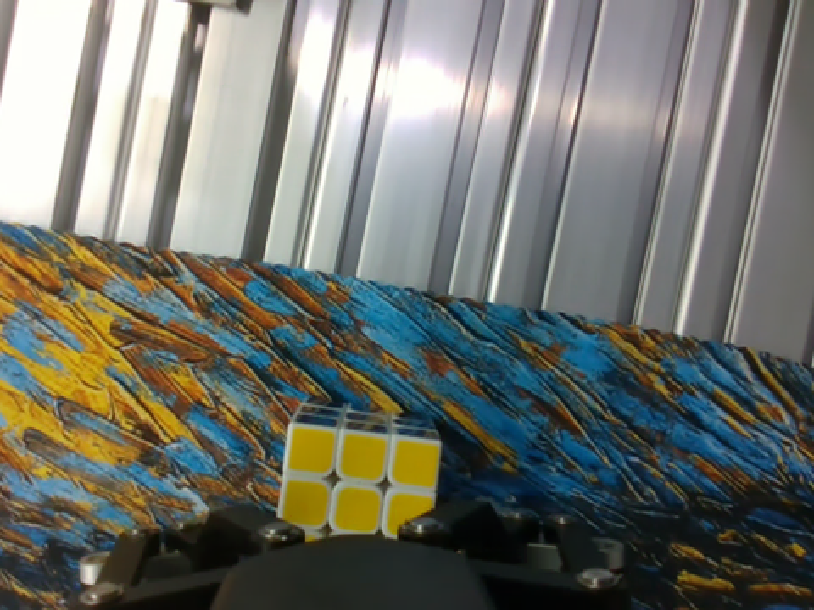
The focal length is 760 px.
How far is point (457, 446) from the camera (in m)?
0.323
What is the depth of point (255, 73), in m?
0.325
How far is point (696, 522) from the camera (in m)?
0.323
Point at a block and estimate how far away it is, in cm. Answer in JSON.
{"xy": [356, 497], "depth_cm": 27.0}
